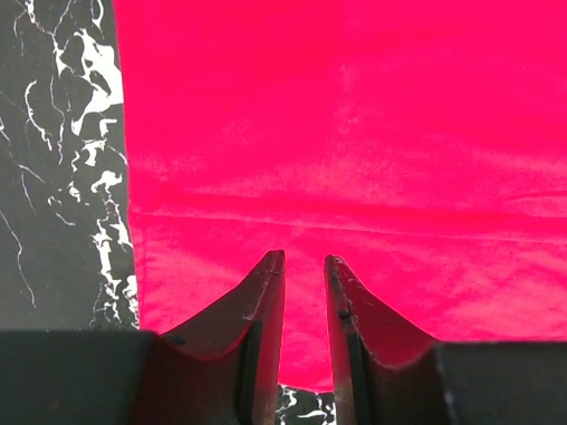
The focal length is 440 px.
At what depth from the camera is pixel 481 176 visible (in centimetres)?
23.3

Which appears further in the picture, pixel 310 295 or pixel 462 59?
pixel 310 295

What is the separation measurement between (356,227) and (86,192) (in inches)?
6.57

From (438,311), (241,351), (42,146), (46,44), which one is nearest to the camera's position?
(241,351)

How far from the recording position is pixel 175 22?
21.4 centimetres

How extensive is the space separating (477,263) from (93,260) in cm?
25.2

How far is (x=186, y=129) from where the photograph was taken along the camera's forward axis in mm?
242

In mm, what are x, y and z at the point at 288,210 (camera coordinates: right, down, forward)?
(3, -1, 258)

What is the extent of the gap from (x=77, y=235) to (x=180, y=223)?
0.247 ft

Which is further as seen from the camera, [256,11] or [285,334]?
[285,334]

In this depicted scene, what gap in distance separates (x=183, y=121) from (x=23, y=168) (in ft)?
0.36

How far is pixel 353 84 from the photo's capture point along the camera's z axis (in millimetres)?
217

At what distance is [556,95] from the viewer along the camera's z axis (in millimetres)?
205

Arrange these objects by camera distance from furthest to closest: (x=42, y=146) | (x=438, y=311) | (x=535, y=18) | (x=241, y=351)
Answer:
(x=438, y=311), (x=42, y=146), (x=535, y=18), (x=241, y=351)

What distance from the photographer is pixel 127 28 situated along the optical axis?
0.22 metres

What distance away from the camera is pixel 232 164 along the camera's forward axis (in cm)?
24.9

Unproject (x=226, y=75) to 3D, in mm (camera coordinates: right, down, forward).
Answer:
(-29, -70, 224)

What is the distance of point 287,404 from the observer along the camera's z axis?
0.36 metres

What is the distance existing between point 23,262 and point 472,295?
305mm

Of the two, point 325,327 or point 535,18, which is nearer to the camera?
point 535,18

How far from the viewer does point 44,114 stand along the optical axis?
0.25 meters

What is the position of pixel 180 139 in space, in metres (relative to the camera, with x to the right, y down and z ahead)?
(-0.057, -0.040, 0.245)

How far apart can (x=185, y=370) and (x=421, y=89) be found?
0.20 metres
